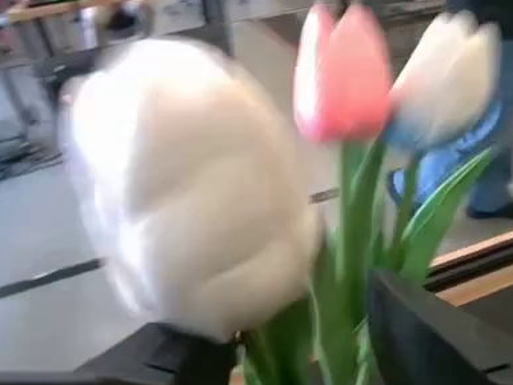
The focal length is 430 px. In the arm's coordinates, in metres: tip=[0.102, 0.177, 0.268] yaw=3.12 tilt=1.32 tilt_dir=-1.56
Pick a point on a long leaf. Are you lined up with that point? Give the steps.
Long leaf: at (429, 224)
Going straight down, the gripper lands at: (308, 290)
Gap right in the picture: about 0.053 m
Gap up in the picture: about 0.064 m
Picture right, in the arm's axes = (cos(yaw), sin(yaw)) = (cos(3.12), sin(3.12)) = (-1.000, 0.022)
Picture up, in the arm's axes = (-sin(yaw), cos(yaw)) = (-0.022, -1.000)
Move = gap right * picture right + gap up * picture up = 0.053 * (-1.000, 0.022) + 0.064 * (-0.022, -1.000) = (-0.054, -0.063) m
Goal = tip + move = (0.102, 0.177) + (-0.054, -0.063) = (0.048, 0.114) m
Length of the move = sqrt((-0.054)^2 + (-0.063)^2) = 0.083 m
Lined up (within 0.02 m)? 0.083 >= 0.02, so no
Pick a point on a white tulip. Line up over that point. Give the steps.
White tulip: at (444, 88)
Going straight down, the gripper lands at: (308, 290)
Gap right in the picture: about 0.053 m
Gap up in the picture: about 0.064 m
Picture right, in the arm's axes = (cos(yaw), sin(yaw)) = (cos(3.12), sin(3.12)) = (-1.000, 0.022)
Picture up, in the arm's axes = (-sin(yaw), cos(yaw)) = (-0.022, -1.000)
Move = gap right * picture right + gap up * picture up = 0.053 * (-1.000, 0.022) + 0.064 * (-0.022, -1.000) = (-0.054, -0.063) m
Goal = tip + move = (0.102, 0.177) + (-0.054, -0.063) = (0.048, 0.114) m
Length of the move = sqrt((-0.054)^2 + (-0.063)^2) = 0.083 m
Lined up before moving (within 0.02 m)? 0.083 >= 0.02, so no
